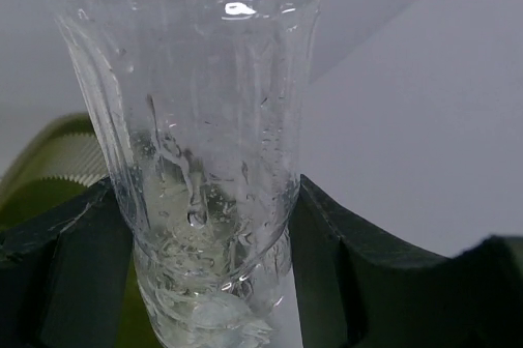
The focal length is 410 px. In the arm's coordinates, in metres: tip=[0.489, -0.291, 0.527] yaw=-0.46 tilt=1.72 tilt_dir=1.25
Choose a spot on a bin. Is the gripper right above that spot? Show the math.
Bin: at (54, 174)
Spot straight below the gripper: (213, 176)
Gap right in the picture ≈ -0.006 m
Gap up in the picture ≈ 0.198 m
Picture right, in the arm's axes = (cos(yaw), sin(yaw)) = (cos(-0.46), sin(-0.46)) = (0.896, -0.444)
Picture up, in the arm's axes = (-sin(yaw), cos(yaw)) = (0.444, 0.896)
Move = gap right * picture right + gap up * picture up = -0.006 * (0.896, -0.444) + 0.198 * (0.444, 0.896) = (0.083, 0.180) m
Goal = tip + move = (0.489, -0.291) + (0.083, 0.180) = (0.572, -0.111) m
Length of the move = sqrt(0.083^2 + 0.180^2) = 0.198 m
Lined up (within 0.02 m)? 0.198 >= 0.02, so no
